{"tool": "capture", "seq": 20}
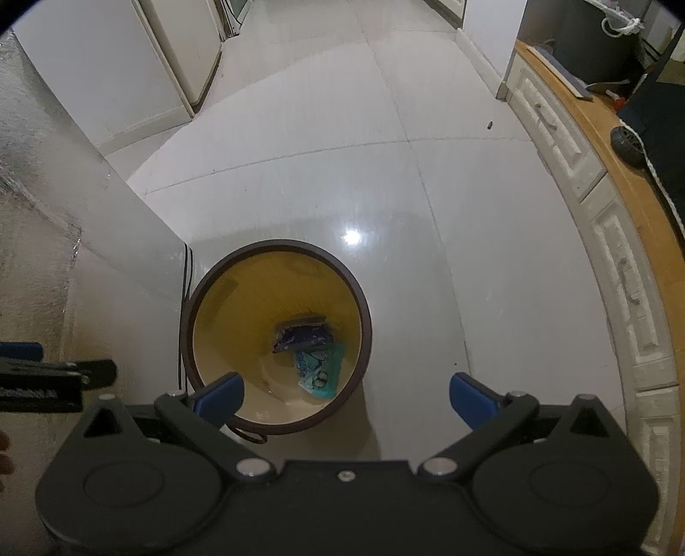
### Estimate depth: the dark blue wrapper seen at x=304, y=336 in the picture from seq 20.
approx. 23.0 inches

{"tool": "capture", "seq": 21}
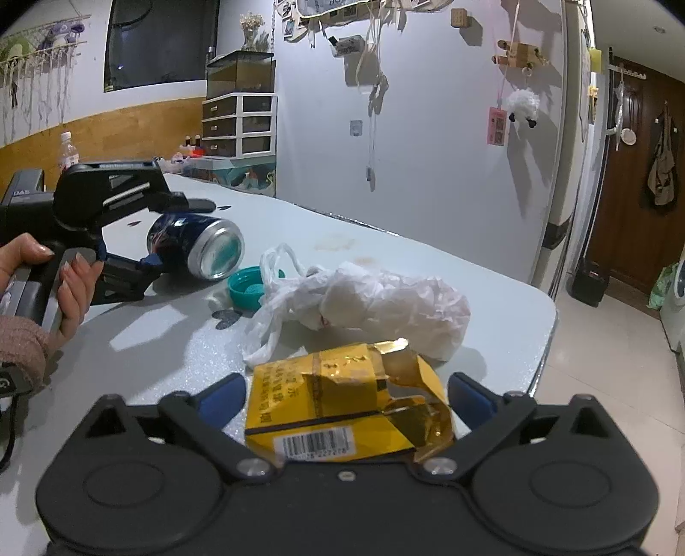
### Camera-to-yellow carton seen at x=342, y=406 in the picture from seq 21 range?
approx. 4.5 inches

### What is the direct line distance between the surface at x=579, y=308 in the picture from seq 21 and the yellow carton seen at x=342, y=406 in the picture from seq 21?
approx. 86.1 inches

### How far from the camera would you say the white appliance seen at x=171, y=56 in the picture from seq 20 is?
approx. 26.1 inches

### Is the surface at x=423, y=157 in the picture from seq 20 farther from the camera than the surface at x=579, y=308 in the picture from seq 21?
no

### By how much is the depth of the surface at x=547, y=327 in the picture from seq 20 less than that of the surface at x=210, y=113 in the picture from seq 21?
21.9 inches

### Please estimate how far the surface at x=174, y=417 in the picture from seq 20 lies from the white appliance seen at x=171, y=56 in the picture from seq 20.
approx. 43.5 inches

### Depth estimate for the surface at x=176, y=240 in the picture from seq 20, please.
approx. 25.2 inches

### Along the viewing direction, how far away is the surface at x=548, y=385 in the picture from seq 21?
approx. 44.9 inches

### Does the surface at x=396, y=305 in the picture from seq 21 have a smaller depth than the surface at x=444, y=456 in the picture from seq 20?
no

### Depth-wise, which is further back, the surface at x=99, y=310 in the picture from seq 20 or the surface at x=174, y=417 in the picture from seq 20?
the surface at x=99, y=310 in the picture from seq 20

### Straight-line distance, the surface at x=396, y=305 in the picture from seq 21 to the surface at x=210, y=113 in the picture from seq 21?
approx. 56.8 inches

